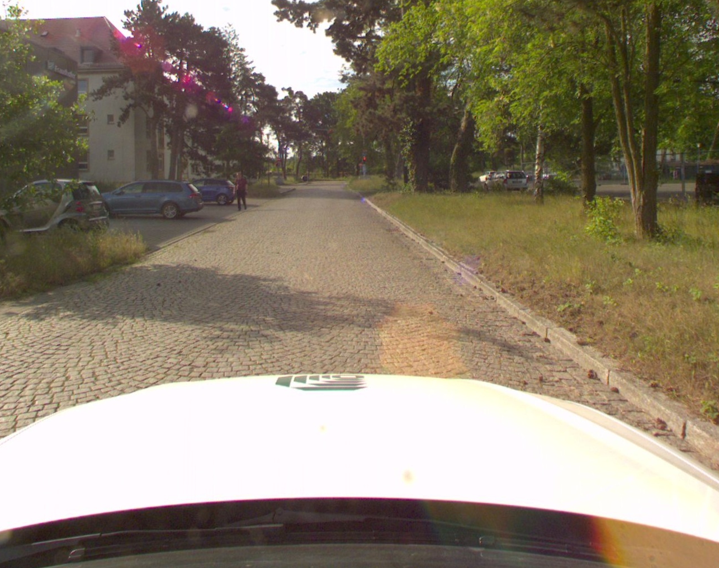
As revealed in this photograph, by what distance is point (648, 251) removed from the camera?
823 centimetres

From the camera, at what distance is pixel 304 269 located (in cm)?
894

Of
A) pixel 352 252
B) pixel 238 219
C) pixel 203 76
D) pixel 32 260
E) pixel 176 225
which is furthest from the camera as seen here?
pixel 203 76

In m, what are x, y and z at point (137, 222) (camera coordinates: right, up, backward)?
(-7.79, 2.08, -18.29)

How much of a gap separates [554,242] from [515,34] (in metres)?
3.31

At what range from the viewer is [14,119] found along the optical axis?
9.50m

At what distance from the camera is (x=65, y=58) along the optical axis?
1369 inches

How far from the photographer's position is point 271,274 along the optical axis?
8.51 meters

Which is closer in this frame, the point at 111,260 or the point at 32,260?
the point at 32,260

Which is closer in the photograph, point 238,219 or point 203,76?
point 238,219

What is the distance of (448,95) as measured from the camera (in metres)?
34.5

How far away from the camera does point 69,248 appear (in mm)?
8663

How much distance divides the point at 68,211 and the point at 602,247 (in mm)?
11507

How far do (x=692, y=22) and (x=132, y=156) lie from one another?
164 feet

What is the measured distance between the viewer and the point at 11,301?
687cm

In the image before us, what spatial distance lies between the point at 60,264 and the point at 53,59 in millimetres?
33160

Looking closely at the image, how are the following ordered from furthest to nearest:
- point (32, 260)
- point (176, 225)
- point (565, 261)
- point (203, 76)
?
point (203, 76) > point (176, 225) > point (32, 260) > point (565, 261)

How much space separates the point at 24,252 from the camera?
8296 mm

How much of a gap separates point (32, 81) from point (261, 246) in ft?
18.3

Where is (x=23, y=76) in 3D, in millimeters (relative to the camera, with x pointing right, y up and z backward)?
(-6336, 3762, -9152)

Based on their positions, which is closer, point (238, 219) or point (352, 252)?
point (352, 252)

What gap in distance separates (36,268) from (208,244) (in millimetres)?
4710

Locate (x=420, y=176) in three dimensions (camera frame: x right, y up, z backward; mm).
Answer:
(2920, 5251, -26695)
